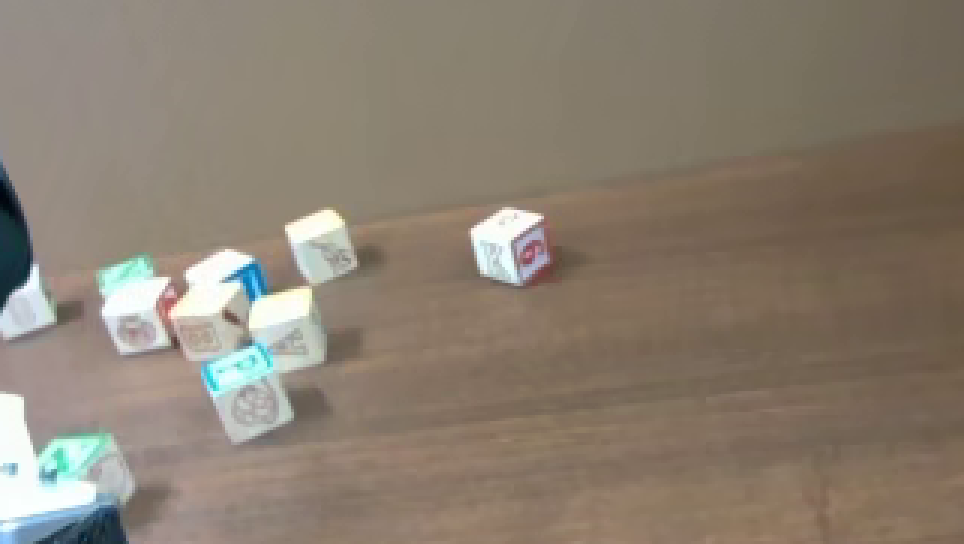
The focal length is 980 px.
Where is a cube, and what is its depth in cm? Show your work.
Position in the image: (512, 241)
Endpoints: (502, 208), (519, 285)
Apparent size = √((519 − 502)² + (285 − 208)²) = 79 px
Actual size ≈ 4.2 cm
Depth = focal length × actual size / apparent size = 980 × 4.2 / 79 = 52.1 cm
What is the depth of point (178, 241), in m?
0.65
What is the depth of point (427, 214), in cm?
63.6
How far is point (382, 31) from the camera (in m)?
0.59
